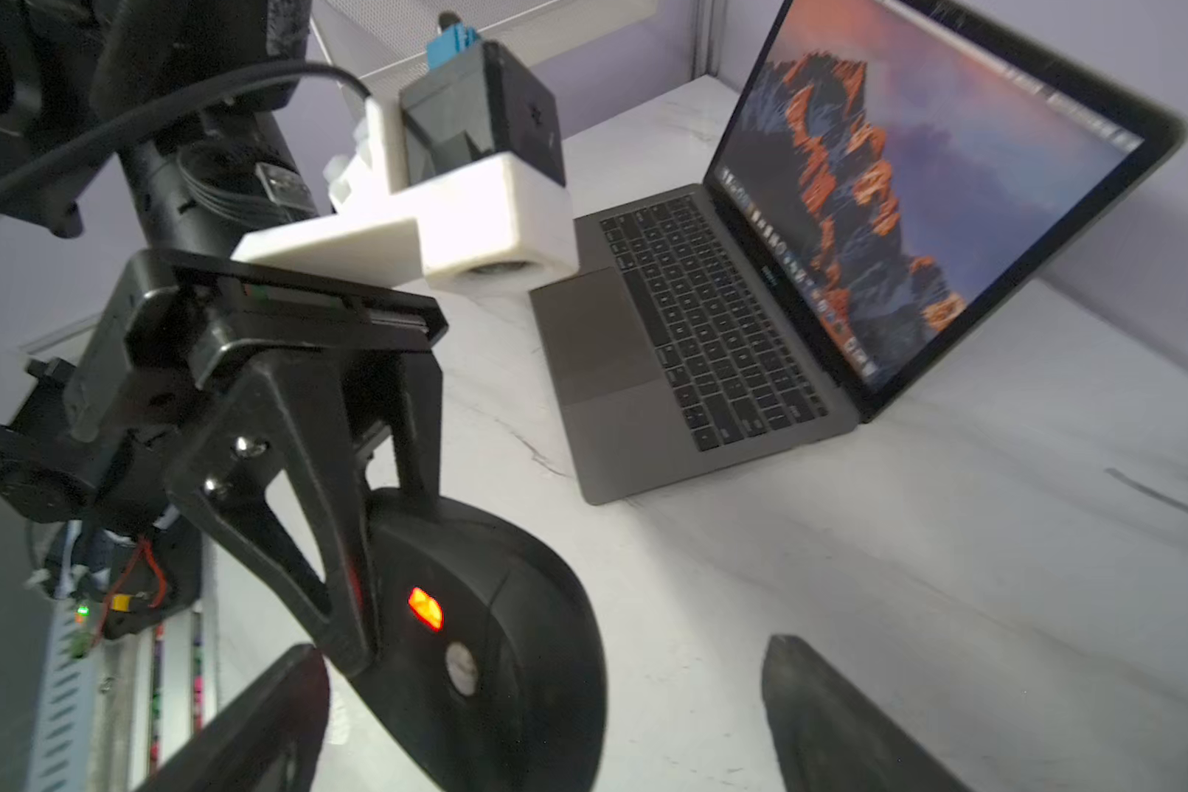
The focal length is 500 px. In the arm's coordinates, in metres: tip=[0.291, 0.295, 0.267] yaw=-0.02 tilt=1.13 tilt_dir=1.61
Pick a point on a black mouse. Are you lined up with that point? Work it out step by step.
Black mouse: pixel (499, 682)
Going straight down, the gripper lands at: (545, 672)
Gap right in the image: about -0.010 m
Gap up in the image: about -0.001 m
Image right, in the arm's axes = (cos(yaw), sin(yaw)) = (cos(-0.02), sin(-0.02)) = (1.000, -0.020)
Image up, in the arm's axes = (-sin(yaw), cos(yaw)) = (0.020, 1.000)
Move = gap right * image right + gap up * image up = -0.010 * (1.000, -0.020) + (-0.001) * (0.020, 1.000) = (-0.010, -0.001) m
Target = tip + move = (0.291, 0.295) + (-0.010, -0.001) = (0.281, 0.294) m
Length of the move = sqrt((-0.010)^2 + (-0.001)^2) = 0.010 m
Lined up (within 0.02 m)? 0.010 < 0.02, so yes
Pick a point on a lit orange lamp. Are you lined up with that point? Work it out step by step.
Lit orange lamp: pixel (425, 608)
Going straight down, the gripper lands at: (545, 672)
Gap right in the image: about -0.028 m
Gap up in the image: about 0.013 m
Image right, in the arm's axes = (cos(yaw), sin(yaw)) = (cos(-0.02), sin(-0.02)) = (1.000, -0.020)
Image up, in the arm's axes = (-sin(yaw), cos(yaw)) = (0.020, 1.000)
Move = gap right * image right + gap up * image up = -0.028 * (1.000, -0.020) + 0.013 * (0.020, 1.000) = (-0.028, 0.014) m
Target = tip + move = (0.291, 0.295) + (-0.028, 0.014) = (0.263, 0.309) m
Length of the move = sqrt((-0.028)^2 + 0.014^2) = 0.031 m
Lined up (within 0.02 m)? 0.031 >= 0.02, so no
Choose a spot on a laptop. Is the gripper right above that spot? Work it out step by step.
Laptop: pixel (607, 383)
Going straight down, the gripper lands at: (545, 672)
Gap right in the image: about 0.025 m
Gap up in the image: about 0.243 m
Image right, in the arm's axes = (cos(yaw), sin(yaw)) = (cos(-0.02), sin(-0.02)) = (1.000, -0.020)
Image up, in the arm's axes = (-sin(yaw), cos(yaw)) = (0.020, 1.000)
Move = gap right * image right + gap up * image up = 0.025 * (1.000, -0.020) + 0.243 * (0.020, 1.000) = (0.030, 0.242) m
Target = tip + move = (0.291, 0.295) + (0.030, 0.242) = (0.321, 0.537) m
Length of the move = sqrt(0.030^2 + 0.242^2) = 0.244 m
Lined up (within 0.02 m)? 0.244 >= 0.02, so no
